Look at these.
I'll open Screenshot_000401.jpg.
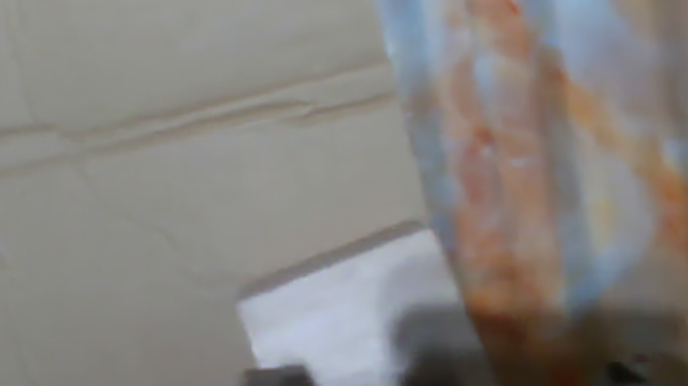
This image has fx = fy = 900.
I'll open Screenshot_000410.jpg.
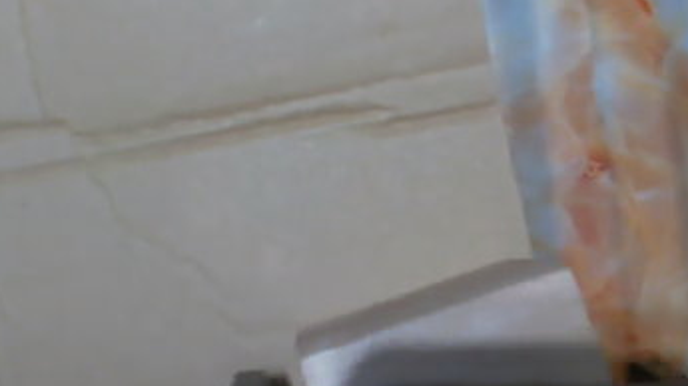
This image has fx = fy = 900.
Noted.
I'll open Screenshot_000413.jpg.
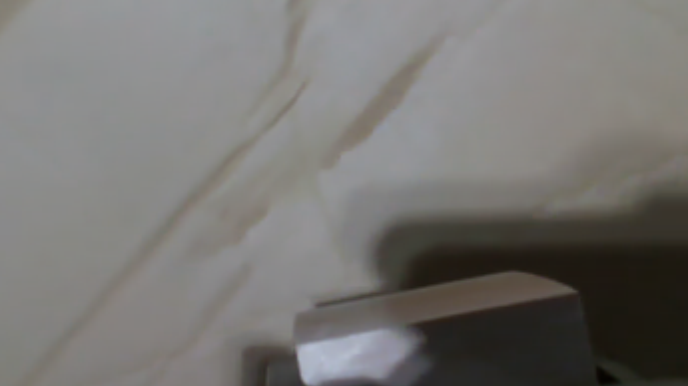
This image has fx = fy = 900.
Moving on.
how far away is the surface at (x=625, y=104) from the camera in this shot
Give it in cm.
about 30.2cm
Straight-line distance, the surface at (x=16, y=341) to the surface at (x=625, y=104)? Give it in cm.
about 21.7cm
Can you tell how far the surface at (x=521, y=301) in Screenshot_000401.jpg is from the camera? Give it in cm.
about 31.9cm
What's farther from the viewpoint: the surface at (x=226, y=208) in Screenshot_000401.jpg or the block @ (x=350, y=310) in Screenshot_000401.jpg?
the surface at (x=226, y=208) in Screenshot_000401.jpg
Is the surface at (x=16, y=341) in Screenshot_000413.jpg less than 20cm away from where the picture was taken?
no
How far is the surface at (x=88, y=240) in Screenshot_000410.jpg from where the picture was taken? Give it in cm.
about 24.4cm
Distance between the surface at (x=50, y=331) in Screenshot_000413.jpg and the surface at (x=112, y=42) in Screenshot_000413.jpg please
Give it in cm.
about 9.9cm
